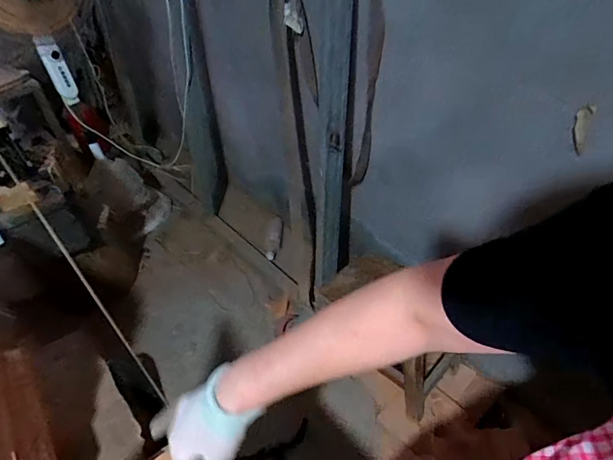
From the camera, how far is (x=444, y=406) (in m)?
1.028

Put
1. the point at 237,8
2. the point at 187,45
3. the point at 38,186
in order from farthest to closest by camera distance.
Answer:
1. the point at 187,45
2. the point at 237,8
3. the point at 38,186

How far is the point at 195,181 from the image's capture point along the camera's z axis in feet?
6.819

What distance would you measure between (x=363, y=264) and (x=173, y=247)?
99.0cm

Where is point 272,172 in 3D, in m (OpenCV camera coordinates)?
(-0.143, -0.237, 1.732)

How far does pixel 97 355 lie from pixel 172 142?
4.770ft

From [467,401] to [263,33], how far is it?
1.162 m

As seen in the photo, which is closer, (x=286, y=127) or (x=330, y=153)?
(x=330, y=153)

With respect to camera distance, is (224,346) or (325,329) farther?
(224,346)

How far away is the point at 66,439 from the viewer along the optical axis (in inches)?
37.80

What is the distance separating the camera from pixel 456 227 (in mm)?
920

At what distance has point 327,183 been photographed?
3.334ft

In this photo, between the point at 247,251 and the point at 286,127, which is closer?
the point at 286,127

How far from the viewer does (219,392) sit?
43.9 centimetres

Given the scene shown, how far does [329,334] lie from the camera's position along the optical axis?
1.372ft

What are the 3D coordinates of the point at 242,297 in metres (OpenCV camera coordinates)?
(-0.230, 0.245, 1.492)

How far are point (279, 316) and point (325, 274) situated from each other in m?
0.313

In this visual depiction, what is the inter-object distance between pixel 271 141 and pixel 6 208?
875mm

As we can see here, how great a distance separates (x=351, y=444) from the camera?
1.040 m

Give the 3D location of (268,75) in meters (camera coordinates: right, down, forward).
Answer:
(-0.121, -0.493, 1.333)

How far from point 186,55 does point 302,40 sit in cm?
71.7

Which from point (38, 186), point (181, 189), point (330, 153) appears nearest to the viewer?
point (330, 153)

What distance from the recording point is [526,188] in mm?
787
